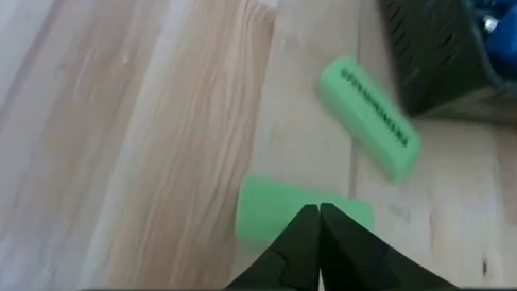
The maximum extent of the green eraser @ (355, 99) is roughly 5.6cm.
